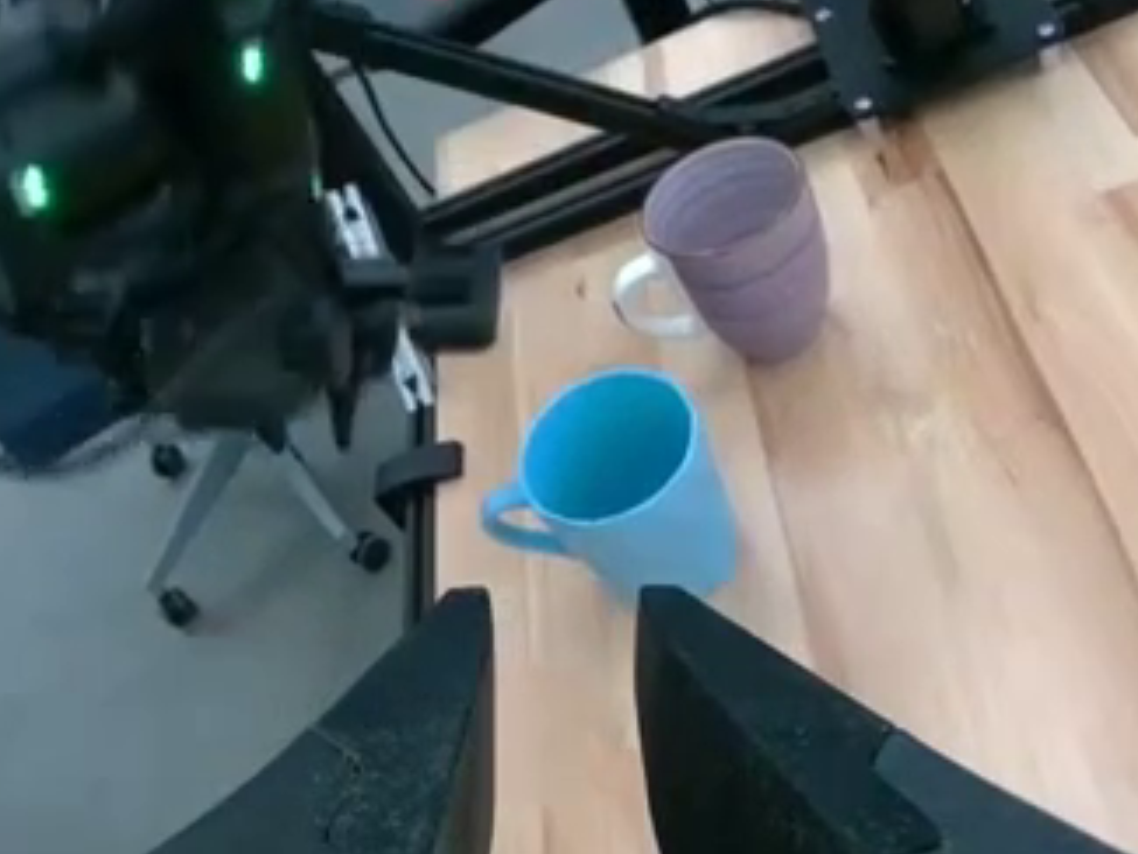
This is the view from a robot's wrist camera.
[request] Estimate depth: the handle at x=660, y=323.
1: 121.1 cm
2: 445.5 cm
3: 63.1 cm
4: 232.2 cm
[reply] 3
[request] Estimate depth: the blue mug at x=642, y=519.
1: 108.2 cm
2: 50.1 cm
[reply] 2
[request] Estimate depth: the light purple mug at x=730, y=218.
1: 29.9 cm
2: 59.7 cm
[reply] 2
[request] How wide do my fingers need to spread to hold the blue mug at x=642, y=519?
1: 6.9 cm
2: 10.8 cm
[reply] 2
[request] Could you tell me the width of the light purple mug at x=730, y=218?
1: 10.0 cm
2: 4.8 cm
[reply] 1
